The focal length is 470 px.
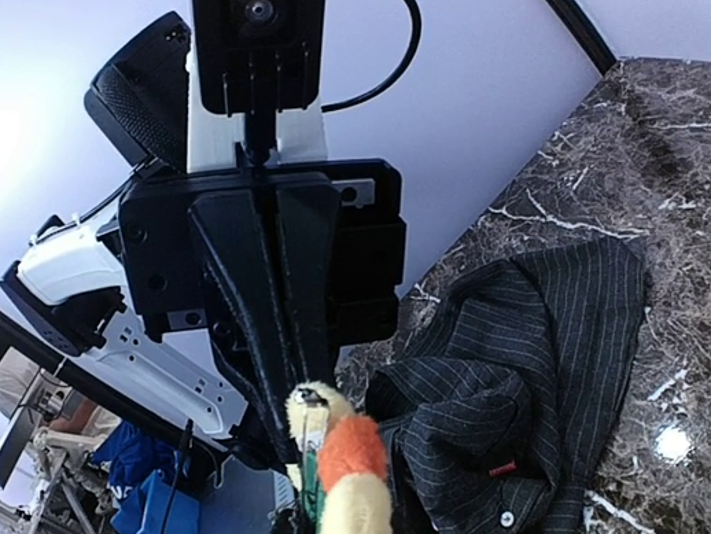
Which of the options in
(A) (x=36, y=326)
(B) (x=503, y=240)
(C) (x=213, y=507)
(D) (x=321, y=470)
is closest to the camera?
(D) (x=321, y=470)

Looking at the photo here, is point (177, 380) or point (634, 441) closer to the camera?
point (634, 441)

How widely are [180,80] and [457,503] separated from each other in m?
0.329

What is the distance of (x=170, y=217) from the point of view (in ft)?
0.474

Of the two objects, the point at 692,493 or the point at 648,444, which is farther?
the point at 648,444

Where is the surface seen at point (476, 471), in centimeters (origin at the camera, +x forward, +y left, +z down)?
(33.3, -9.5, 15.7)

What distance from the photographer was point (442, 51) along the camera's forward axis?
0.638 m

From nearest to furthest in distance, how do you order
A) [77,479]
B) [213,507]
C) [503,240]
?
[503,240], [213,507], [77,479]

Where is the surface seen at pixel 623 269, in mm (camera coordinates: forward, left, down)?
(388, -249, 0)

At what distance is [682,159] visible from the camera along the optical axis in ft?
1.391

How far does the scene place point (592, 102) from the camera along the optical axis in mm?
627

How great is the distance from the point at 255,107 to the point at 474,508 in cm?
31.8

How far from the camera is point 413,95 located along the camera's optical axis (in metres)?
0.652

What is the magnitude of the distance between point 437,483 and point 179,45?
1.031ft

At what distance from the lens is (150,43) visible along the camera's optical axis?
0.606 ft

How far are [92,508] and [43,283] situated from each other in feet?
12.264

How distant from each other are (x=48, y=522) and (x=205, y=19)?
12.863 feet

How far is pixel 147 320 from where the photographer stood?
0.170 metres

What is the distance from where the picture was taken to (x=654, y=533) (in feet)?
0.807

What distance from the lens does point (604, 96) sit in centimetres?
60.8

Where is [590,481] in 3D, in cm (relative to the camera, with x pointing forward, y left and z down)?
(31.2, -18.7, 16.6)

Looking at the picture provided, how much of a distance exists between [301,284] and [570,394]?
33.0 centimetres

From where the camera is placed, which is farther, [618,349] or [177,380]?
[177,380]
